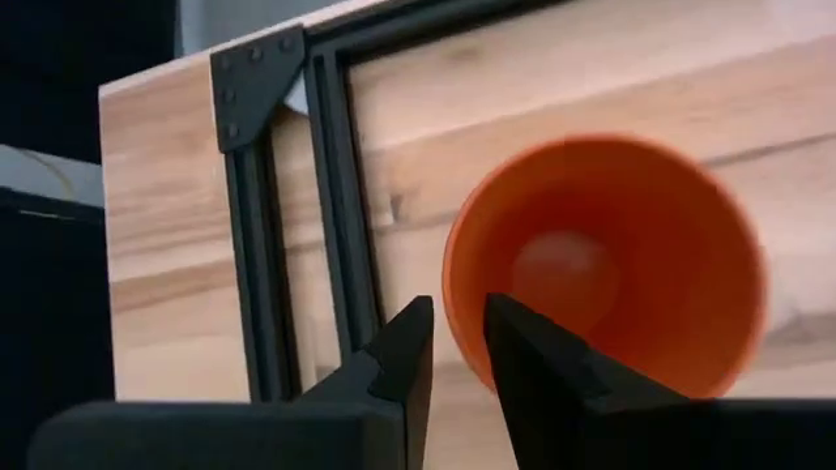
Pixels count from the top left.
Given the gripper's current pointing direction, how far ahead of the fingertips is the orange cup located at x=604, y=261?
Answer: Around 77 mm.
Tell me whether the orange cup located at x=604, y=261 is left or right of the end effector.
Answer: Right.
